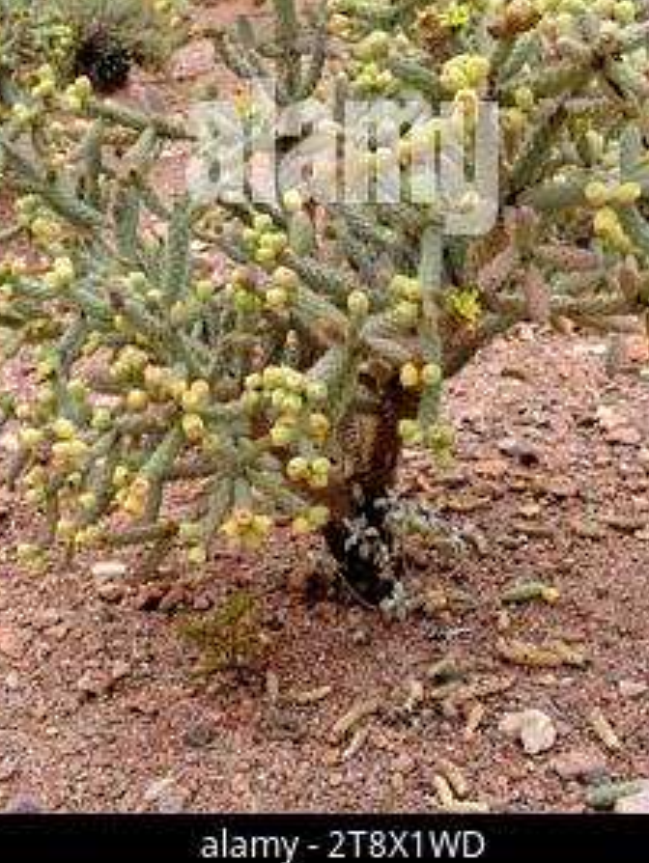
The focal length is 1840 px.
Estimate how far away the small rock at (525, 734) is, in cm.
306.4
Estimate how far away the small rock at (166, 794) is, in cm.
297.3
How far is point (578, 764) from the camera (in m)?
2.98
